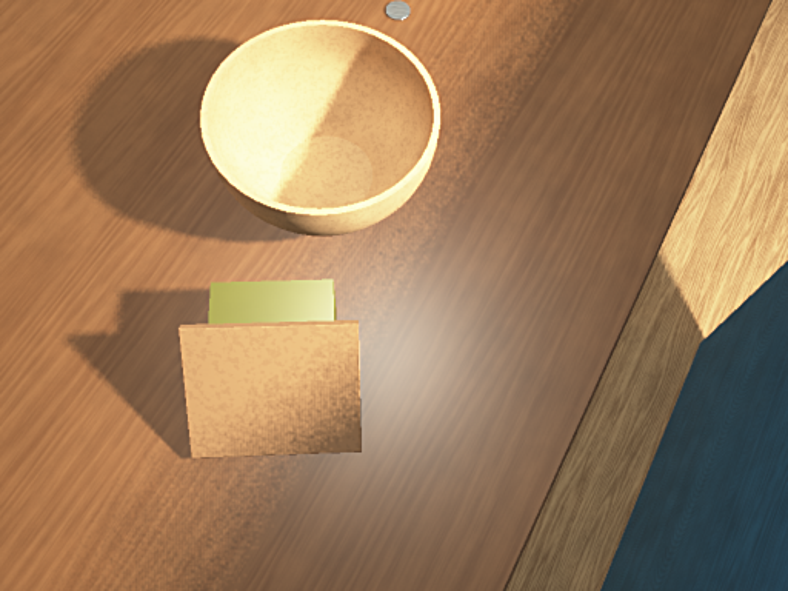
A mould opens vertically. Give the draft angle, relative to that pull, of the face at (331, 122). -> ~53 deg.
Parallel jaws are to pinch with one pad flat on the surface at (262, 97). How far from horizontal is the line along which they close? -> ~30 deg.
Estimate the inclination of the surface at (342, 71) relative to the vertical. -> ~25 deg.
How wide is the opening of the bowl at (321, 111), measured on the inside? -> ~159 millimetres.
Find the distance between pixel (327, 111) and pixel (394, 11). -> ~135 millimetres.
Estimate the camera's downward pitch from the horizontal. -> ~65 deg.
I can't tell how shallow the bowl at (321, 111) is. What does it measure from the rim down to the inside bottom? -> ~80 millimetres.
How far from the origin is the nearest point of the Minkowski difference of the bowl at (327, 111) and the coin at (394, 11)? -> ~106 millimetres.
